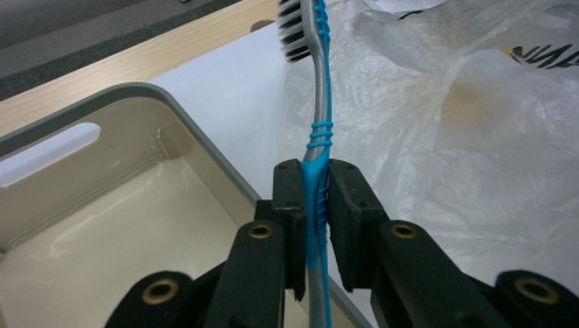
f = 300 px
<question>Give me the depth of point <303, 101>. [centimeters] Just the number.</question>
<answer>33.7</answer>
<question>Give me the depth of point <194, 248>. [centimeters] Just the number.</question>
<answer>24.8</answer>
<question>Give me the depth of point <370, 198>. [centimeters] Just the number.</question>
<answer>7.8</answer>
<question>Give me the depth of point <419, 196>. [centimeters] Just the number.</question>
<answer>28.3</answer>
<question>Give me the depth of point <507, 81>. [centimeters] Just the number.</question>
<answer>36.4</answer>
